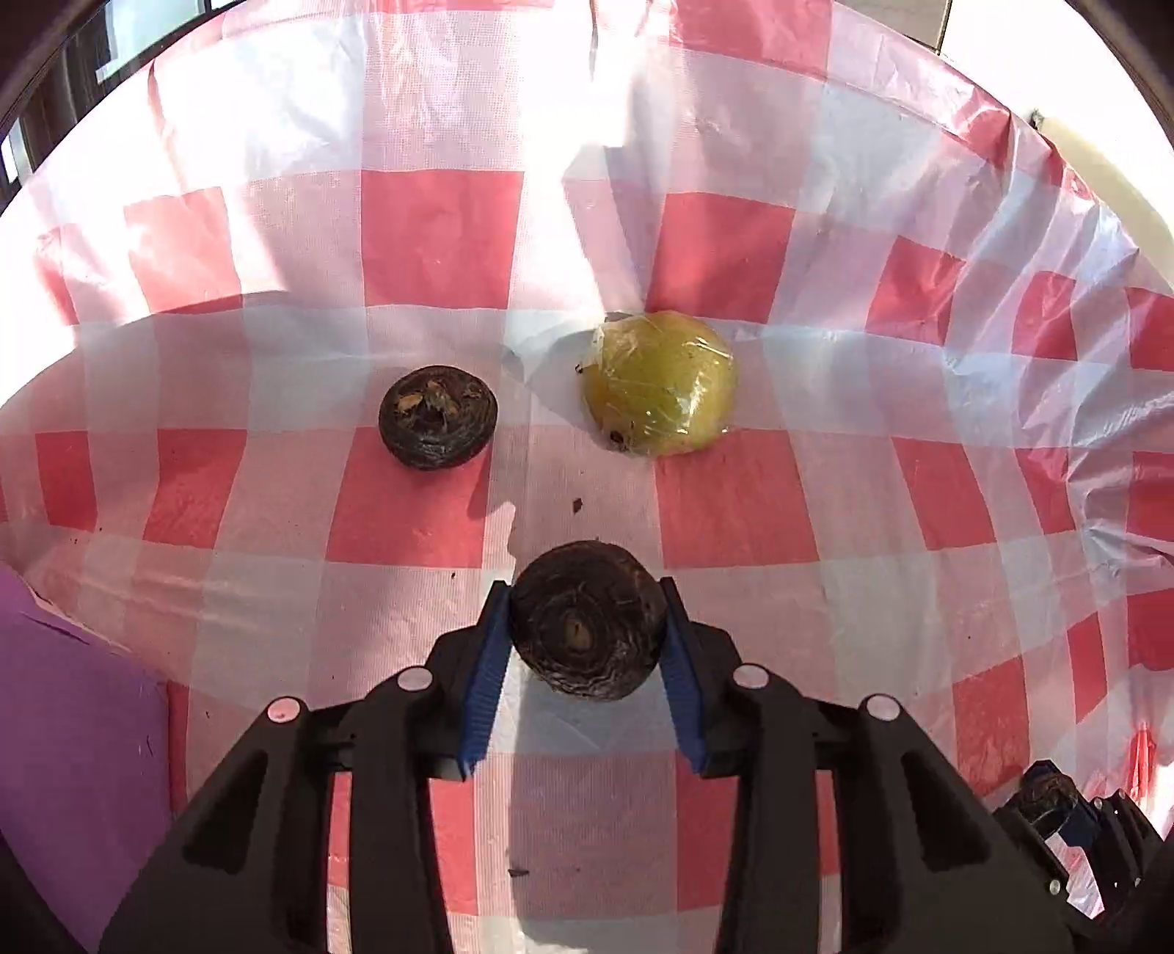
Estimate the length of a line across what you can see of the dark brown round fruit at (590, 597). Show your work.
Real size ≈ 3.9 cm
Endpoints: (575, 696), (599, 541)
Size in the image = √((599 − 575)² + (696 − 541)²) = 157 px
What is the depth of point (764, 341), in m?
0.178
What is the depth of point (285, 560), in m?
0.133
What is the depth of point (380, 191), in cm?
10.8
